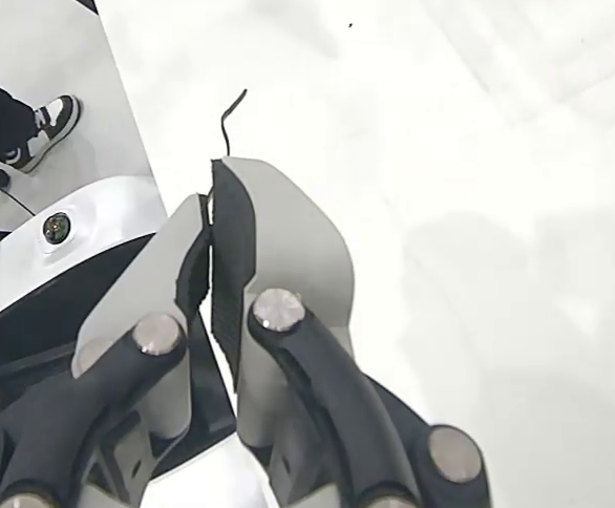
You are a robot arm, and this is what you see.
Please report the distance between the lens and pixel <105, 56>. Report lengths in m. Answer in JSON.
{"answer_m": 1.119}
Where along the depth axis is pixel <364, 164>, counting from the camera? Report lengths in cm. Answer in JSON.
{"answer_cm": 27.8}
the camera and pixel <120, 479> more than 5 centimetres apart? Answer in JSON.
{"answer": true}
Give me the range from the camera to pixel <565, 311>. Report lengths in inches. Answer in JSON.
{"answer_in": 9.3}
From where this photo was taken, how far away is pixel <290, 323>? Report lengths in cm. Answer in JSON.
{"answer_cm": 8.2}
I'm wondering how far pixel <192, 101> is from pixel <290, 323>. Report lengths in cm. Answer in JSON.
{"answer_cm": 28.0}
